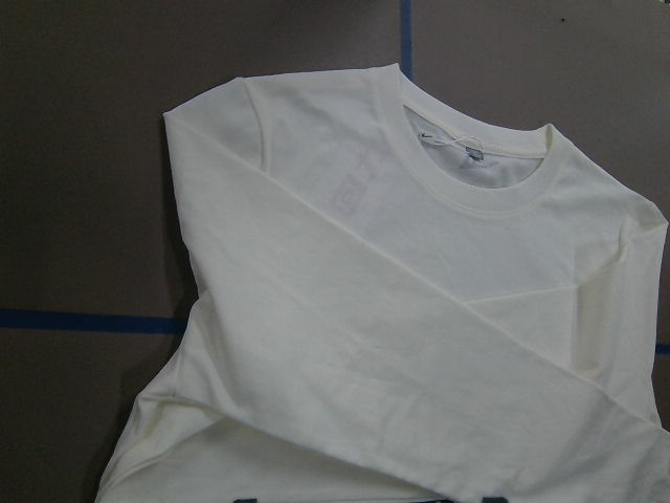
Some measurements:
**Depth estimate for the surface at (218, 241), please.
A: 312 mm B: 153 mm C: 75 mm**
A

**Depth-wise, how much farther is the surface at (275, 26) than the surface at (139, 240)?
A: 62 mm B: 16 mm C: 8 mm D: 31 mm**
A

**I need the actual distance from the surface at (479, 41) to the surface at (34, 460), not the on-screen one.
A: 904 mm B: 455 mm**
B

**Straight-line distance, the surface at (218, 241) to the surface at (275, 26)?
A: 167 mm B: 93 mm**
A

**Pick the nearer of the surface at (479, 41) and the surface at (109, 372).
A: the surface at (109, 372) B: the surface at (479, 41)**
A

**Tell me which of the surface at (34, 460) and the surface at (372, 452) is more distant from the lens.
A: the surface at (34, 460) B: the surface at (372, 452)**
B

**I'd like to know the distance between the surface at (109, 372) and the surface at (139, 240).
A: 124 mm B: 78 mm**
B

